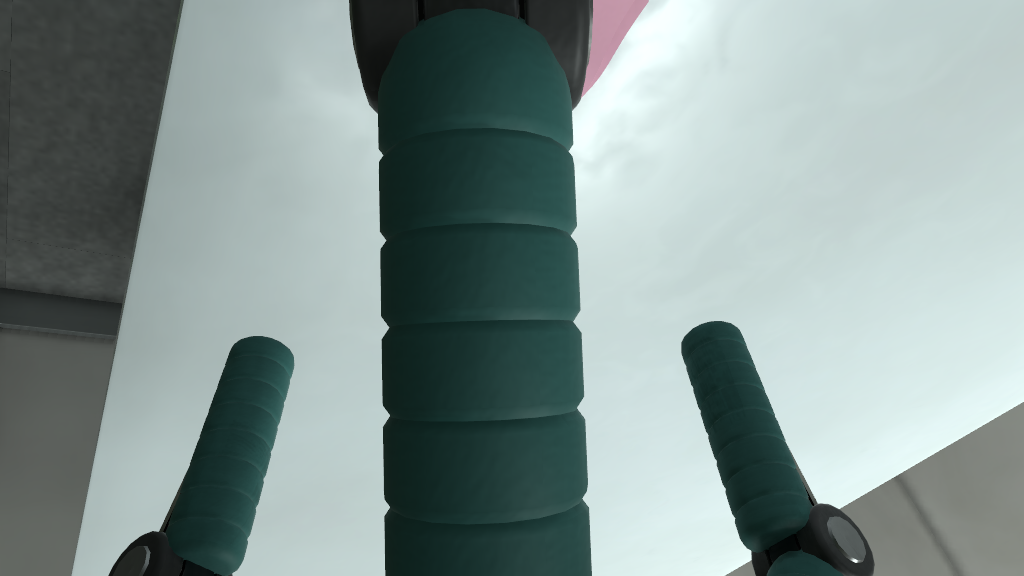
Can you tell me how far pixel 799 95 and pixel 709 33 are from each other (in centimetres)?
5.6

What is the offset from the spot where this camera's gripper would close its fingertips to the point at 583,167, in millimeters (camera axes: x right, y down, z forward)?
(34, -40, 137)

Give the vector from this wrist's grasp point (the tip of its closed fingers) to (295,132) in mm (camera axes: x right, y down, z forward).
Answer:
(-68, -44, 96)

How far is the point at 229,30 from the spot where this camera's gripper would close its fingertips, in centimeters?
12.2

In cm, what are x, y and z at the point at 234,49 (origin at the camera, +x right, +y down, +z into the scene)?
(-8.3, -7.2, 20.2)

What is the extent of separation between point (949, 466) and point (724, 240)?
89.53 inches

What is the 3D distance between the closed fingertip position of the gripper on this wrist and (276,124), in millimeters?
126

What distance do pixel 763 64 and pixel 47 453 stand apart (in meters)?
1.215

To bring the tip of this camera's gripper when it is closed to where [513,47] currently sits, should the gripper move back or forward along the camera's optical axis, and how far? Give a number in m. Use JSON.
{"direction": "back", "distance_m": 0.090}

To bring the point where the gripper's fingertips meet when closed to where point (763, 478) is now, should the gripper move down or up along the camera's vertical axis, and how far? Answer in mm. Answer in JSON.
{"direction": "down", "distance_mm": 43}

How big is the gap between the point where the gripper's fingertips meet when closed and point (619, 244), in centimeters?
18.7

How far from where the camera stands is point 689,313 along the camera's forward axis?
36.8 centimetres

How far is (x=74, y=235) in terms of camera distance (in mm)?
1147

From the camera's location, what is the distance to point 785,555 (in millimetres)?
116

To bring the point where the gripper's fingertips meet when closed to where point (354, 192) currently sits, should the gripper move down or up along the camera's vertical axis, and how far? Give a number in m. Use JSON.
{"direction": "up", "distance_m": 0.027}

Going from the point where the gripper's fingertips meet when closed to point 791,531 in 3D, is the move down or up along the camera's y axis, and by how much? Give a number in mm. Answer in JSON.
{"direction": "down", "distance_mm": 51}

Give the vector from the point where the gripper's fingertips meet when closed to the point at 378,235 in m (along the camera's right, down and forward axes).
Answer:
(-0.049, -0.013, 0.140)

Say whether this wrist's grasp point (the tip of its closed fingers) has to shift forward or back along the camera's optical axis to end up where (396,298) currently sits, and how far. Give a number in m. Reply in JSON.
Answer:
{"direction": "back", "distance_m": 0.090}

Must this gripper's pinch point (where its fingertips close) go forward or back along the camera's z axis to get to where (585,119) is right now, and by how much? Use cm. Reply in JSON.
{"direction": "forward", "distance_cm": 11.9}

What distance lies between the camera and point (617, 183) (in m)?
0.281
